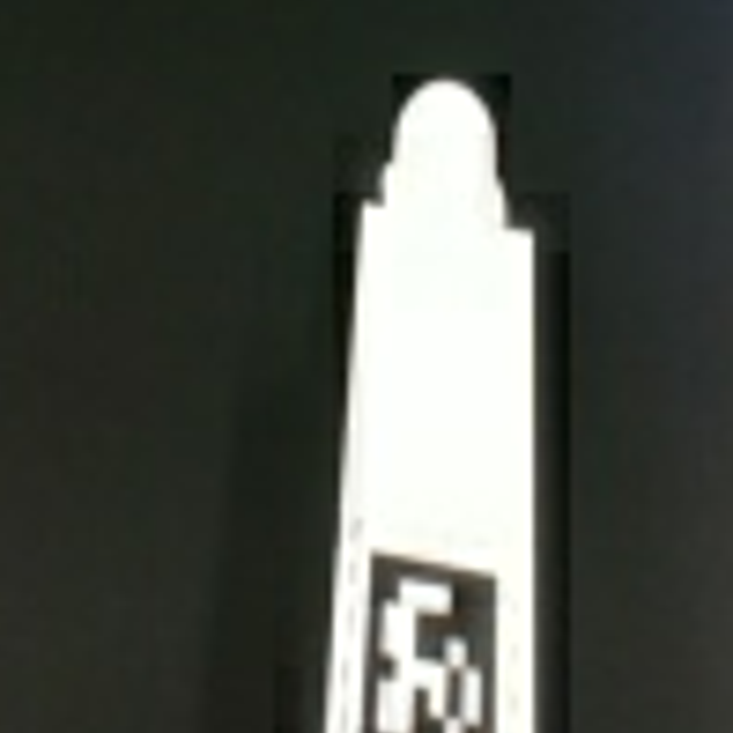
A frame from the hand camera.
(1) From where this photo was taken, how far away is pixel column 351, row 188? (in inches)
Solution: 9.7 in
(2) Estimate the distance from the camera to pixel column 322, row 173. (in inches)
Solution: 9.7 in
(3) How far are pixel column 144, row 85 and pixel column 351, row 188 from each other? (in inches)
Solution: 1.9 in
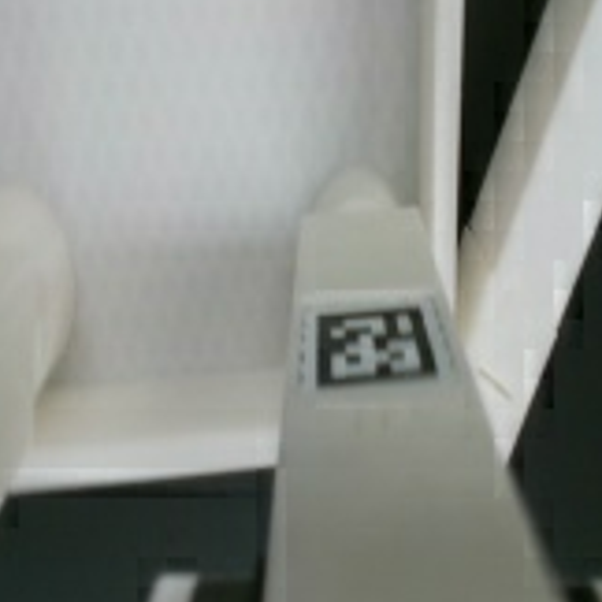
(4) From where this photo was taken, how far away is pixel column 403, row 165? (in inches)
Solution: 7.0 in
(5) Estimate the distance from the camera to pixel column 276, row 336. (in inches)
Solution: 7.4 in
(6) How far are pixel column 91, row 187 and pixel column 347, row 183 from each other? (in inches)
Solution: 3.0 in
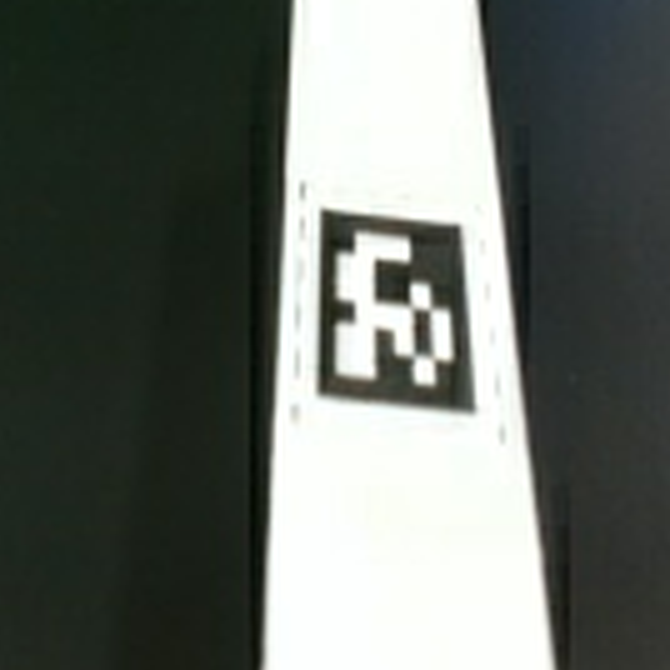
(7) From where this photo was taken, how far away is pixel column 272, row 247? (in inches)
Solution: 6.0 in
(8) Estimate the distance from the camera to pixel column 567, row 292. (in inches)
Solution: 6.0 in
(9) How far are pixel column 487, row 202 and pixel column 642, row 397 from each other? (in inches)
Solution: 1.8 in
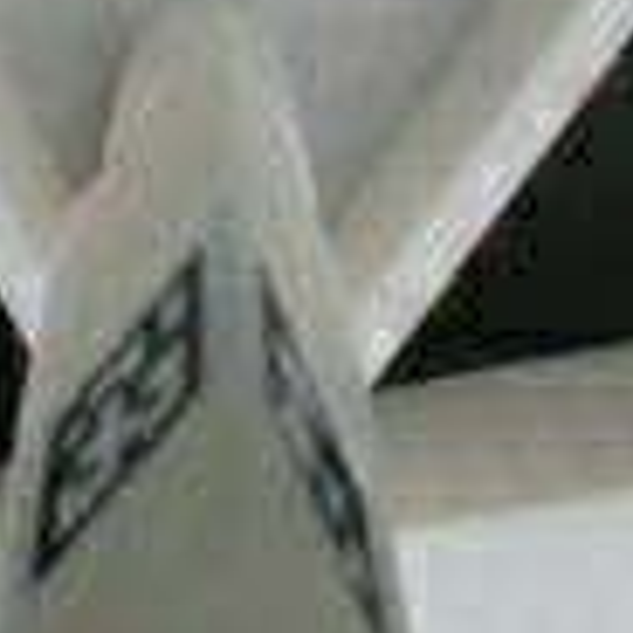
(10) From where this photo was taken, how far away is pixel column 182, row 574? (in inches)
Solution: 3.0 in
(11) Estimate the distance from the camera to pixel column 512, row 395. (in inches)
Solution: 7.8 in
(12) How far are pixel column 182, row 574 and pixel column 292, row 58 from each other? (in inches)
Solution: 4.5 in
